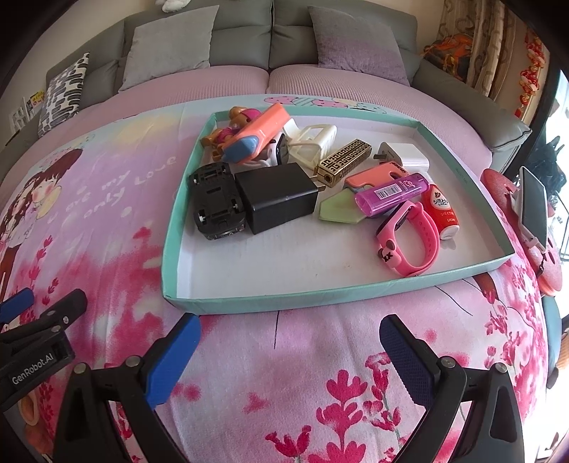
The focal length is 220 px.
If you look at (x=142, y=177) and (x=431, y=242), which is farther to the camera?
(x=142, y=177)

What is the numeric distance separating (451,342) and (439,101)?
1.01 m

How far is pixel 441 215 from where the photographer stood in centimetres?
15.3

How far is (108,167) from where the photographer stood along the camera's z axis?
0.21 meters

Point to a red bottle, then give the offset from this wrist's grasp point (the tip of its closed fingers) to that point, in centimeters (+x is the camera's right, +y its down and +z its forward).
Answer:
(441, 210), offset (13.3, -7.2, 2.6)

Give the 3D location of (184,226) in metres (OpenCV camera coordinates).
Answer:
(-0.075, -0.018, 0.145)

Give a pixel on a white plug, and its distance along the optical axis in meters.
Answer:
(405, 155), 0.181 meters

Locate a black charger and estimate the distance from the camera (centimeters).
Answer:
[279, 198], 13.9 centimeters

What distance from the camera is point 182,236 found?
0.460 ft

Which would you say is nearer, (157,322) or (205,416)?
(205,416)

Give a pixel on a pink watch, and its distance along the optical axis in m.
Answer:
(413, 237), 0.160 m

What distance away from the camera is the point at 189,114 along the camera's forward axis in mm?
279

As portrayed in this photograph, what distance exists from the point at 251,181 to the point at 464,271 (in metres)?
0.17

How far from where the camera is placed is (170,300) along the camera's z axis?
3.97 inches

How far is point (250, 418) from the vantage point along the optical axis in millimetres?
91

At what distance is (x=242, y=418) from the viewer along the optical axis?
3.58 inches

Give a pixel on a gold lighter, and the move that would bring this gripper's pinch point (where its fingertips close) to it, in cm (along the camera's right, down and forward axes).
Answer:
[343,162], offset (4.9, -11.7, 5.3)

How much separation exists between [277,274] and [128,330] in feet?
0.36

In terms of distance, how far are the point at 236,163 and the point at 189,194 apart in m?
0.04

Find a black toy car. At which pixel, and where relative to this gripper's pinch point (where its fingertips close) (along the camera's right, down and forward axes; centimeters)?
[216,201], offset (-5.0, -7.0, 1.1)

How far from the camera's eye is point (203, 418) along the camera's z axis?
0.09 m

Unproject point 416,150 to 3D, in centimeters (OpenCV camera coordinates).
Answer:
(13.9, -10.9, 18.9)

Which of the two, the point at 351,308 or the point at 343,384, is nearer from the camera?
the point at 343,384
